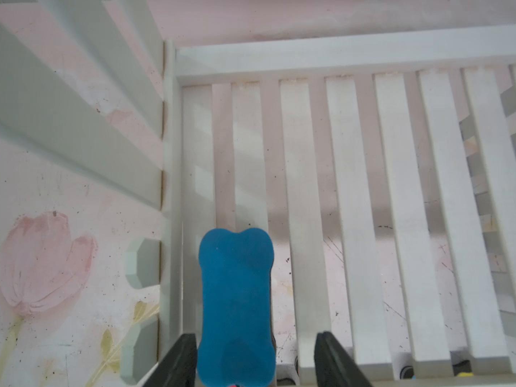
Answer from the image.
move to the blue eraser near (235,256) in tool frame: left: 1.0 centimetres, then up: 1.4 centimetres, then forward: 3.6 centimetres
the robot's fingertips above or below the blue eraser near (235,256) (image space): below
